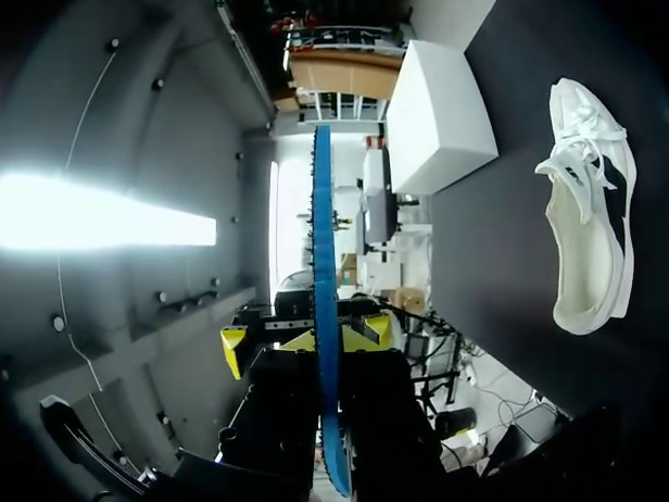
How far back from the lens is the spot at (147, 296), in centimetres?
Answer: 199.8 cm
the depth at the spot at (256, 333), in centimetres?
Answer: 20.3 cm
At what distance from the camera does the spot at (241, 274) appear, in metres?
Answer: 4.723 m
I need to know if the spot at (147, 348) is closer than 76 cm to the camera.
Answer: no
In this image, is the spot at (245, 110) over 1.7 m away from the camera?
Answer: yes
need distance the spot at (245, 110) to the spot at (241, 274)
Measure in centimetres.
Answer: 349.4 cm
